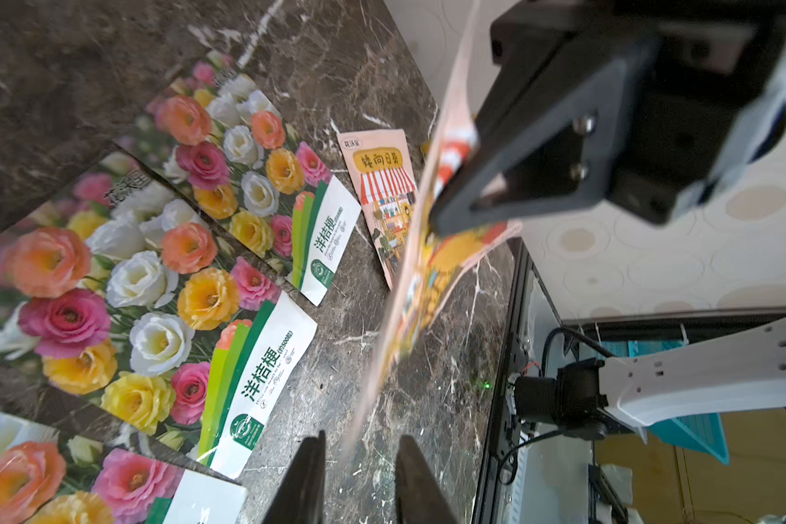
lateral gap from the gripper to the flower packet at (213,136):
Left: 4.1 inches.
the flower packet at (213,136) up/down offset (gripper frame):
Up: 2.8 inches.
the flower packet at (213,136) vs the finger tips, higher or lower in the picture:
Higher.
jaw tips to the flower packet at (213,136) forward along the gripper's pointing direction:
7.0 inches.
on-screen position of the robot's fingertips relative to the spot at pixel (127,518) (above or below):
Above.
